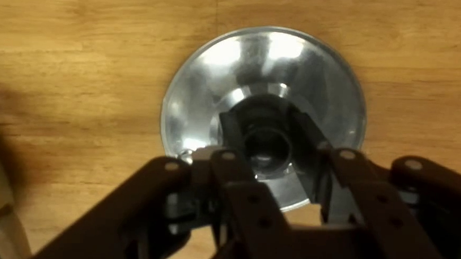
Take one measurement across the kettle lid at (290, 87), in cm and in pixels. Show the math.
Real size ≈ 9.0 cm
Edge pixels: (165, 95), (359, 84)
Size in pixels = √((359 - 165)² + (95 - 84)²) = 194 px
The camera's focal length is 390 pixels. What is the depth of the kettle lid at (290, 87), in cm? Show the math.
Distance from the camera = focal length × real size / size in pixels = 390 × 9.0 / 194 = 18.1 cm
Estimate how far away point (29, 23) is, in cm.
18.3
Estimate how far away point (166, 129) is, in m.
0.189
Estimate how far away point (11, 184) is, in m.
0.212
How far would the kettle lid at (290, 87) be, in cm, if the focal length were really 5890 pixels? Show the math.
Distance from the camera = focal length × real size / size in pixels = 5890 × 9.0 / 194 = 273.2 cm
